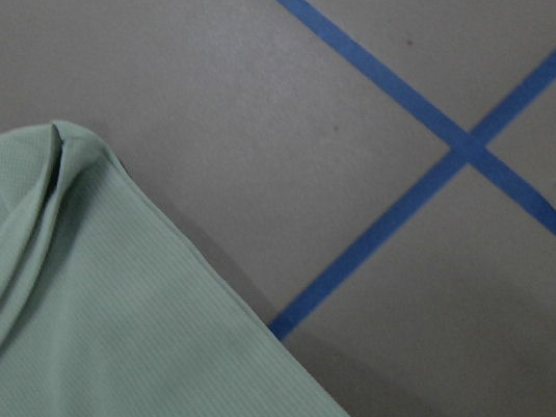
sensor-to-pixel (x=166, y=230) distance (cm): 24
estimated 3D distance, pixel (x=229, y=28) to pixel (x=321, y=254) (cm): 13
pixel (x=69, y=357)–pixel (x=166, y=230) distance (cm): 8
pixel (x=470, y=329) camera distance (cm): 20
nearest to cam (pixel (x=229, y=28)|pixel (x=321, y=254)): pixel (x=321, y=254)
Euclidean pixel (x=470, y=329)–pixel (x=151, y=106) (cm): 20
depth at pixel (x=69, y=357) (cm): 24
